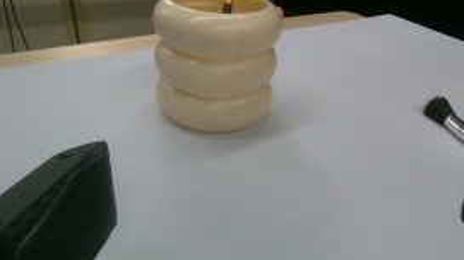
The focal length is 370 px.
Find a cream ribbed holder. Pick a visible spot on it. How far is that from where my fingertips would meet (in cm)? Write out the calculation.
Where the fingertips would meet: pixel (283, 154), depth ≈ 11.4 cm
Cream ribbed holder: pixel (214, 57), depth ≈ 27.0 cm
Ahead = object depth - fingertip depth = 27.0 - 11.4 = 15.6 cm
Right of the fingertips ≈ -3.7 cm
Down from the fingertips ≈ -6.1 cm
Straight-line distance = √(ahead² + right² + down²) = √(15.6² + (-3.7)² + (-6.1)²) = 17.2 cm
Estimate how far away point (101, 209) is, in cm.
8.3
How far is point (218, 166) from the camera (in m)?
0.276
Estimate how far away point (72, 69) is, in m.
0.387
